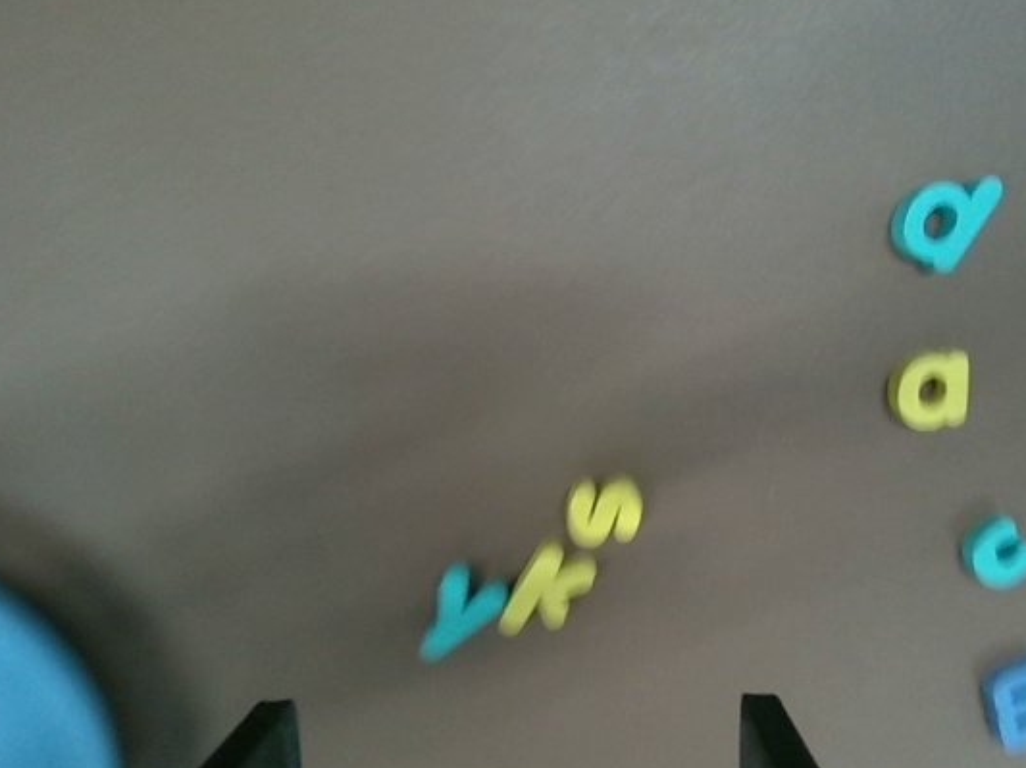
**Question:** Teleop here, how wide is the yellow letter at (930,387) so I can set the jaws? I need it in inches.
**Answer:** 1.1 in

